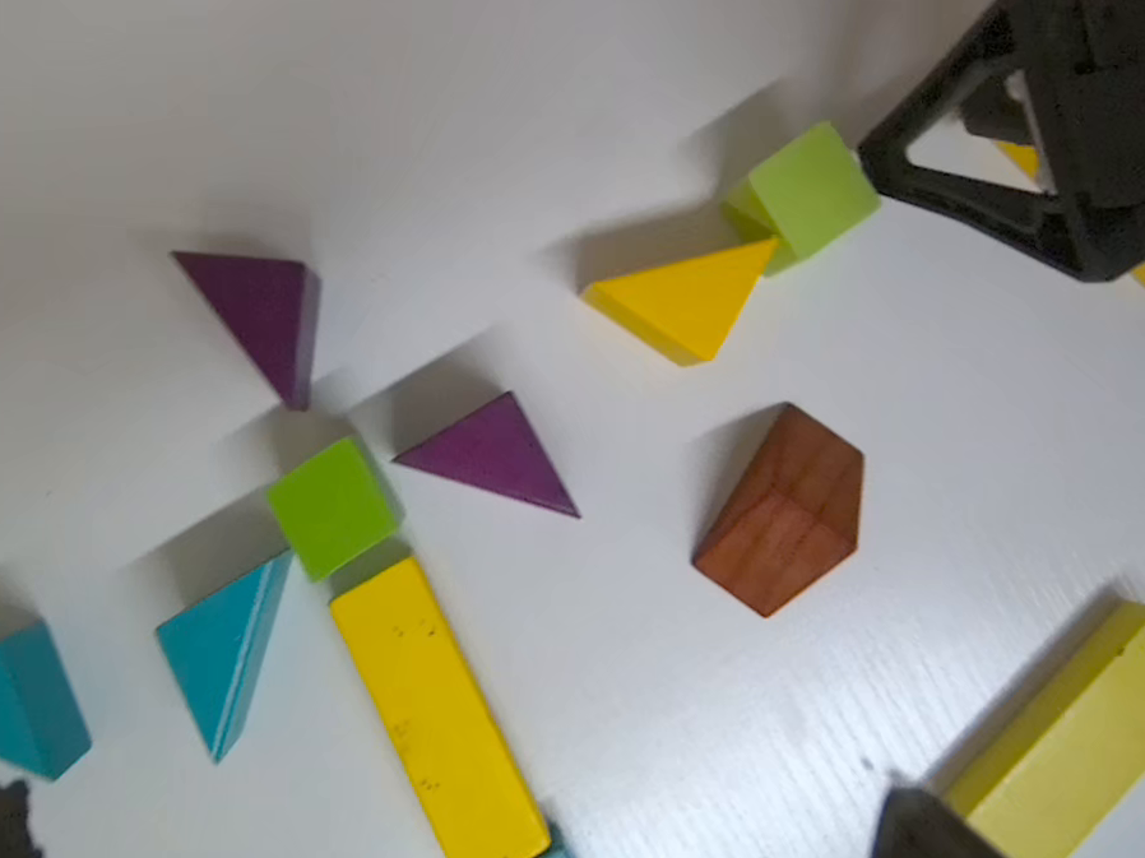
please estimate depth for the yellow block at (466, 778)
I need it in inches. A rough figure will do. approximately 10 inches
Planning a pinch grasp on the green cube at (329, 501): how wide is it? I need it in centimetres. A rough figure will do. approximately 3 centimetres
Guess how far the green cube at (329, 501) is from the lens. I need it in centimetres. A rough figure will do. approximately 24 centimetres
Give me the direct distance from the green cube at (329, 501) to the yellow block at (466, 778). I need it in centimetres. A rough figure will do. approximately 9 centimetres
